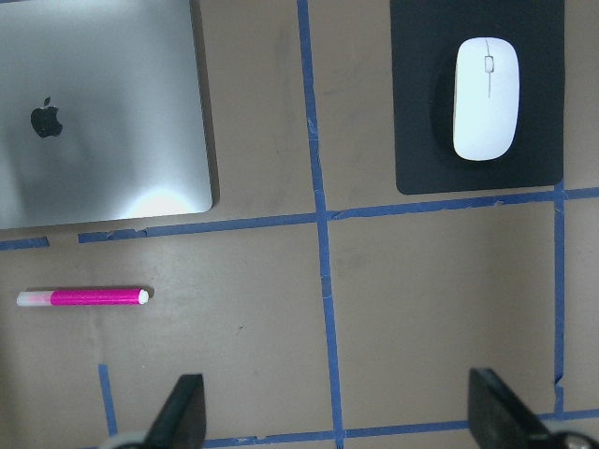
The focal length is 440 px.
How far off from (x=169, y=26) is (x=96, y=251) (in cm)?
23.4

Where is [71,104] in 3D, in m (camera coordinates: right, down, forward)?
(-0.222, -0.116, 0.419)

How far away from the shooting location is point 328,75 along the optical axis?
0.419 meters

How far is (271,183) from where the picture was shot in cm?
43.5

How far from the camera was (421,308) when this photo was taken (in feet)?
1.485

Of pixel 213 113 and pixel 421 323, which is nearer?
pixel 213 113

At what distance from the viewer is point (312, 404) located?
0.470 metres

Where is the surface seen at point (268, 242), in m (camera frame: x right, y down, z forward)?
(-0.034, 0.019, 0.444)

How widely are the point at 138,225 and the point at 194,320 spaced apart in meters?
0.113

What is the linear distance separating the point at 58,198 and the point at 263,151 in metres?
0.210

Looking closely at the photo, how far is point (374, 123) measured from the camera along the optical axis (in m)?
0.425

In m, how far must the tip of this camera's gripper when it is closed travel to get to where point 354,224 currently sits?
0.289

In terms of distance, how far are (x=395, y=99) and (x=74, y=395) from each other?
18.10 inches

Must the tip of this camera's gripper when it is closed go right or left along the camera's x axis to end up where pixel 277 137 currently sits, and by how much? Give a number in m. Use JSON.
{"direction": "left", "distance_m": 0.035}

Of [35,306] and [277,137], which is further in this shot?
[35,306]

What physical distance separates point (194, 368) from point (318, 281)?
164mm

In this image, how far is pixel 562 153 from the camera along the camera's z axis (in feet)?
1.402

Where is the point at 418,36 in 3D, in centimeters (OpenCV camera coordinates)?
(11.1, -17.9, 41.2)

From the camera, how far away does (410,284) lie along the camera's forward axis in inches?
17.67

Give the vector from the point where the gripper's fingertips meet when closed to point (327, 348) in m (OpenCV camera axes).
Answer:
(0.015, 0.073, 0.300)

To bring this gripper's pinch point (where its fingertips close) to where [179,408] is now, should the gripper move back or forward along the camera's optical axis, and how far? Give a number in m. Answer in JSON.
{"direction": "back", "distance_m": 0.039}

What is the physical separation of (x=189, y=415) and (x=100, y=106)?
374 mm

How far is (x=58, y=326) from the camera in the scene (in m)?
0.462

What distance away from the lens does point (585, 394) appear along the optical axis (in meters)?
0.465
